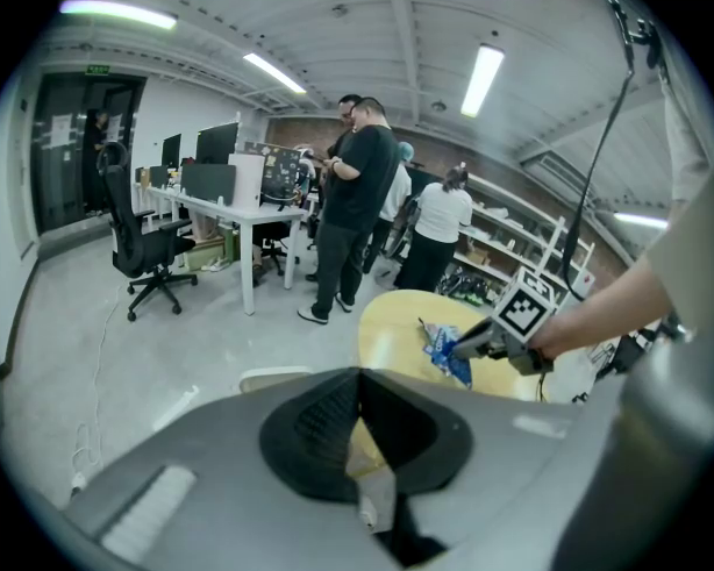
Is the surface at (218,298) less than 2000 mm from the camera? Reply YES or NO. YES
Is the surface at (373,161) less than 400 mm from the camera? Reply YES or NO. NO
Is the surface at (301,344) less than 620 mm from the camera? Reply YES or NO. NO
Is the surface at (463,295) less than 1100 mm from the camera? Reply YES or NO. NO
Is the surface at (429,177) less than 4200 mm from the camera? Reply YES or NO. YES
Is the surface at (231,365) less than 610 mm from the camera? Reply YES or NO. NO
